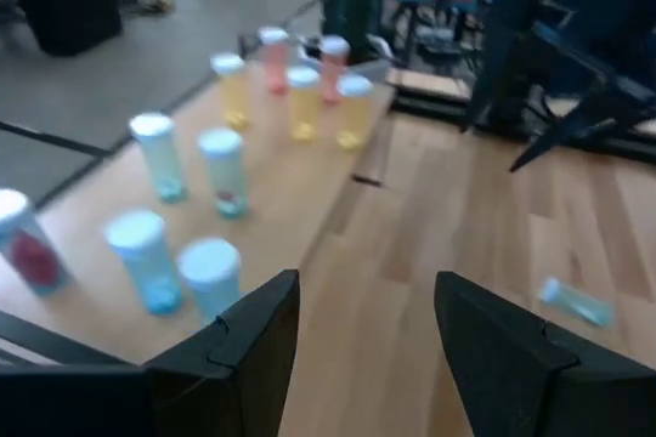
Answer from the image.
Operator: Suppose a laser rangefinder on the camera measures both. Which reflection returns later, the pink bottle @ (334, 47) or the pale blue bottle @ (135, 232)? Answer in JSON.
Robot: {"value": "the pink bottle"}
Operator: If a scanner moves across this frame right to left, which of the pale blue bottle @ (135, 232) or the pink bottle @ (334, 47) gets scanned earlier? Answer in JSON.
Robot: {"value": "the pink bottle"}
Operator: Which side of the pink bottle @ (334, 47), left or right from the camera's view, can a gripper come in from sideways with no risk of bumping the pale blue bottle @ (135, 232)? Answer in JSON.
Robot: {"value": "right"}
